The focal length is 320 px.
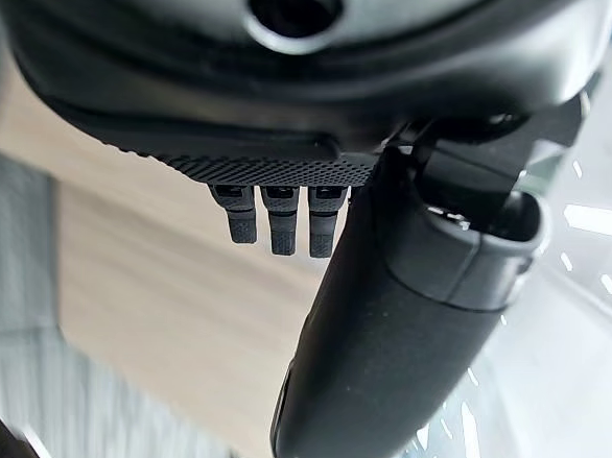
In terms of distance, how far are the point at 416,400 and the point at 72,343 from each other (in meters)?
1.091

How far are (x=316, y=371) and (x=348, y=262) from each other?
0.027 meters

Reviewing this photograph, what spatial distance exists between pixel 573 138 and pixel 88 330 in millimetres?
1070

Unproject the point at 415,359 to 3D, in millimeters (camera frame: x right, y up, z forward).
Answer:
(22, -26, 62)

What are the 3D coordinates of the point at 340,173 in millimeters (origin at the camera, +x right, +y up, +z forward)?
(10, 16, 91)

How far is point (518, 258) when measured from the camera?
0.168 feet

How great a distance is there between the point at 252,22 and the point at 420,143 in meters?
0.033

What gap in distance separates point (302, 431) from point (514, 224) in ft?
0.220

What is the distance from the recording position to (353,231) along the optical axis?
0.211ft

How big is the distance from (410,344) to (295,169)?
58 mm

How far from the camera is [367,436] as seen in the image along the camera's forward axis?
72 mm

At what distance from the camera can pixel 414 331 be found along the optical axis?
0.194ft

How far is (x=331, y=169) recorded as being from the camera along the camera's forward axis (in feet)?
0.286

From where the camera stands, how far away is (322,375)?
69 mm

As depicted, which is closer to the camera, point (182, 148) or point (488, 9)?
point (488, 9)

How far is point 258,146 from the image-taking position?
6.1cm

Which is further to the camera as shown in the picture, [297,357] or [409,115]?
[297,357]

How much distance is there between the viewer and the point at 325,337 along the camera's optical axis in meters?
0.068

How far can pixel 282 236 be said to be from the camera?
0.578 feet

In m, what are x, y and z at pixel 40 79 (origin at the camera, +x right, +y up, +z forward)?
(-0.043, 0.024, 0.053)
